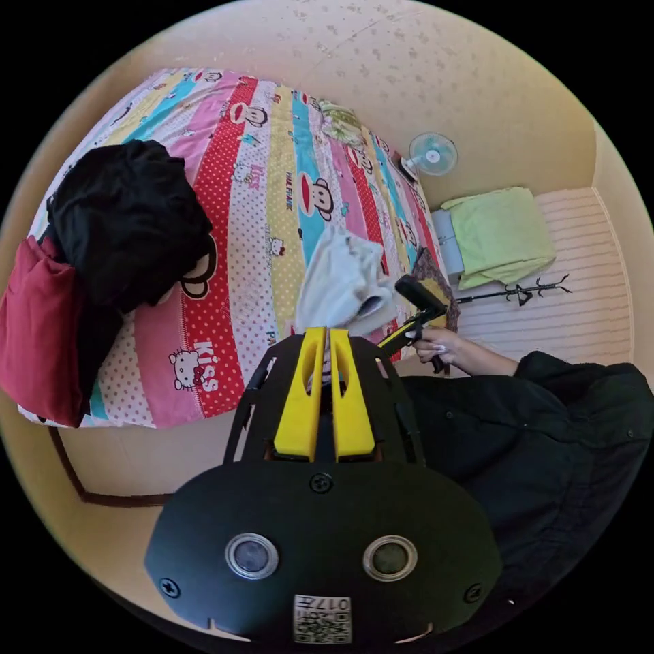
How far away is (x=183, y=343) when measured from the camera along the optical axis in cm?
31.7

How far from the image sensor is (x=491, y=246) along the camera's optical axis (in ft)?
4.64

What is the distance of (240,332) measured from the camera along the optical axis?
39.3 centimetres

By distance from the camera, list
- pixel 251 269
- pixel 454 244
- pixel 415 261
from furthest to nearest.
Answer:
pixel 454 244, pixel 415 261, pixel 251 269

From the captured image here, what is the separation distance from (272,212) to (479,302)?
232.0cm

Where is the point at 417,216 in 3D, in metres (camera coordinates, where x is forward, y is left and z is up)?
(1.022, -0.553, 0.750)

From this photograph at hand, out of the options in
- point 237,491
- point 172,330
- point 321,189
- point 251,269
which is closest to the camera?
point 237,491

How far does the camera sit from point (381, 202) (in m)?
0.80

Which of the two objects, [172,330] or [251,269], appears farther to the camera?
[251,269]

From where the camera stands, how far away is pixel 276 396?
0.253ft

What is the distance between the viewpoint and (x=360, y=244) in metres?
0.65

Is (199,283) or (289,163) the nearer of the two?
(199,283)

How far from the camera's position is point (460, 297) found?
6.401 feet

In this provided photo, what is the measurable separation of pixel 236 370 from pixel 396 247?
2.734 ft

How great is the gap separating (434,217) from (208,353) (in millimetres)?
2417

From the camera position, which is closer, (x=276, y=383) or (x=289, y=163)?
(x=276, y=383)

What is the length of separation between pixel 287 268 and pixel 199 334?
0.899 feet

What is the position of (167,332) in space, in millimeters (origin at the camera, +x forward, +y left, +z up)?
(298, 322, 3)

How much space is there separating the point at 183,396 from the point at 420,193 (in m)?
1.74

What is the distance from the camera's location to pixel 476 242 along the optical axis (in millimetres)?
1511

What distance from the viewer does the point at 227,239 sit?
383mm

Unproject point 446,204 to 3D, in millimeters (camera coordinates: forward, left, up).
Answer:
(1585, -1268, 1426)

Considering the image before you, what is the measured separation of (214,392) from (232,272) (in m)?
0.27
